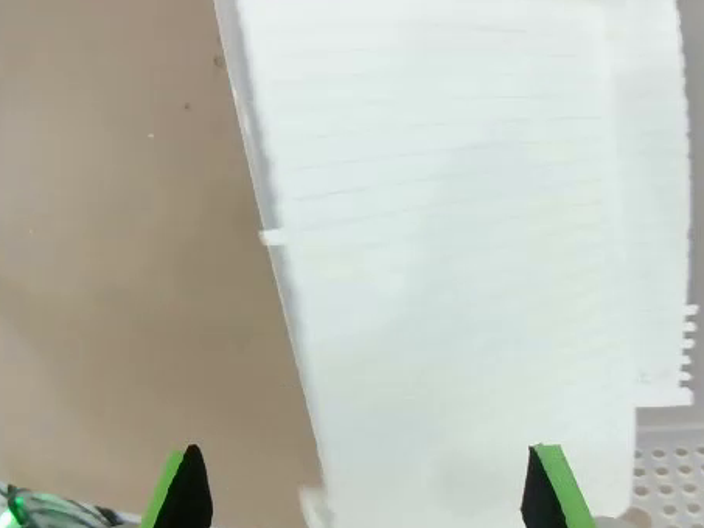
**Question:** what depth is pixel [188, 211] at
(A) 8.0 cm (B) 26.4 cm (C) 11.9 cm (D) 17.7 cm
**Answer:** B

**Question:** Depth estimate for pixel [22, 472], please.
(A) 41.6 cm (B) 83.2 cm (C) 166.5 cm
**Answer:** A

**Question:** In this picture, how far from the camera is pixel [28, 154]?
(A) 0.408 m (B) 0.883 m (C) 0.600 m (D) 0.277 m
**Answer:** D

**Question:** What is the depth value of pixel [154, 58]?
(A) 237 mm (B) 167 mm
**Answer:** A

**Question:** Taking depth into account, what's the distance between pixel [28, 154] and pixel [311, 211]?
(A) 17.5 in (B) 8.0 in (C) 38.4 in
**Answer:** B

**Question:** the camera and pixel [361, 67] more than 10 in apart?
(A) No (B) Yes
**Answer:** A

